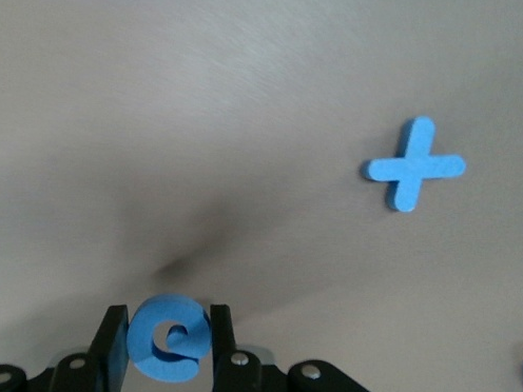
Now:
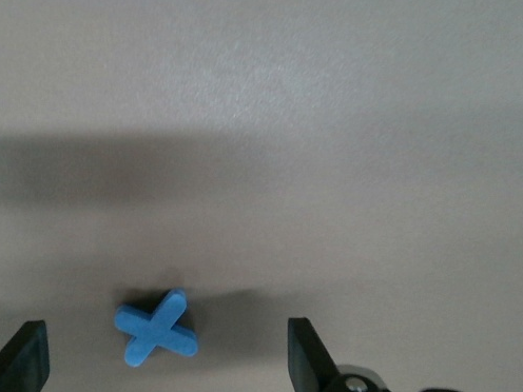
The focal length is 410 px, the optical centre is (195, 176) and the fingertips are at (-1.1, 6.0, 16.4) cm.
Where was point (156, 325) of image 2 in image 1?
[413, 158]
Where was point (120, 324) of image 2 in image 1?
[377, 172]
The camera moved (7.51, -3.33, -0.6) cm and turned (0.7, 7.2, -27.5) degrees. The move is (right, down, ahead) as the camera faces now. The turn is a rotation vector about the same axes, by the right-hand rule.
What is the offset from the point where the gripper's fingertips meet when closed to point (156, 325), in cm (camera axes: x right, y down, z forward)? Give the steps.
In image 1: (413, 158)
Lens distortion: small
With the camera's turn undone = (413, 158) rotated by (-0.7, -7.2, 27.5) degrees = (336, 249)
Parallax in x = 336 - 156 = 180 px
Pixels from centre = 336 - 195 = 141 px
Depth = (focal length * move right - pixels from centre * move ahead) / parallax = (410 * 7.51 - 141 * (-0.6)) / 180 = (3079.1 - (-84.6)) / 180 = 3163.7 / 180 = 17.6 cm
Right of the camera = (x - centre x) * depth / focal length = (156 - 195) * 17.6 / 410 = -1.7 cm
Down from the camera = (y - centre y) * depth / focal length = (325 - 176) * 17.6 / 410 = 6.4 cm
Offset = (right, down, depth) - fingertips = (-1.7, 6.4, 17.6) - (-1.1, 6.0, 16.4) = (-0.6, 0.4, 1.2) cm
Between the fingers? maybe
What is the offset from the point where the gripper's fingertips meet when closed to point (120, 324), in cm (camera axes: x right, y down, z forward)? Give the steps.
In image 1: (377, 172)
Lens distortion: small
With the camera's turn undone = (377, 172) rotated by (-0.7, -7.2, 27.5) degrees = (302, 246)
Parallax in x = 302 - 120 = 182 px
Pixels from centre = 302 - 195 = 107 px
Depth = (focal length * move right - pixels from centre * move ahead) / parallax = (410 * 7.51 - 107 * (-0.6)) / 182 = (3079.1 - (-64.2)) / 182 = 3143.3 / 182 = 17.3 cm
Right of the camera = (x - centre x) * depth / focal length = (120 - 195) * 17.3 / 410 = -3.2 cm
Down from the camera = (y - centre y) * depth / focal length = (324 - 176) * 17.3 / 410 = 6.2 cm
Offset = (right, down, depth) - fingertips = (-3.2, 6.2, 17.3) - (-1.1, 6.0, 16.4) = (-2.1, 0.2, 0.9) cm
Between the fingers? maybe
